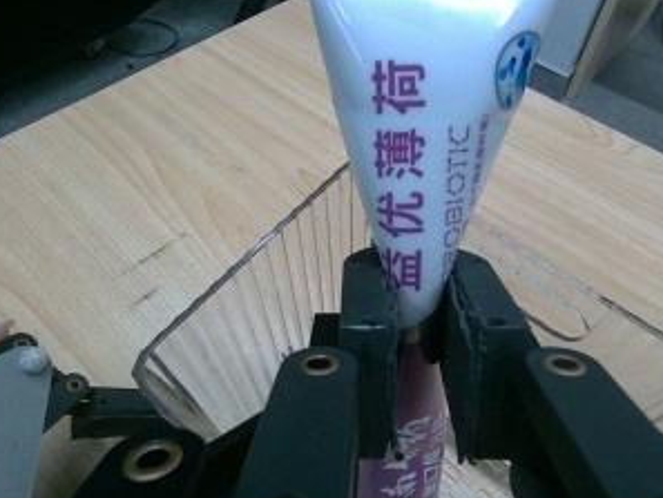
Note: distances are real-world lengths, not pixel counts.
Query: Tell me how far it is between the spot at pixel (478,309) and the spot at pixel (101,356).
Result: Around 20.7 centimetres.
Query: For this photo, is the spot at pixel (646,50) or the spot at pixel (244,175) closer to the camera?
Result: The spot at pixel (244,175).
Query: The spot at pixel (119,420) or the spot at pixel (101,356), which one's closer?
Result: The spot at pixel (119,420).
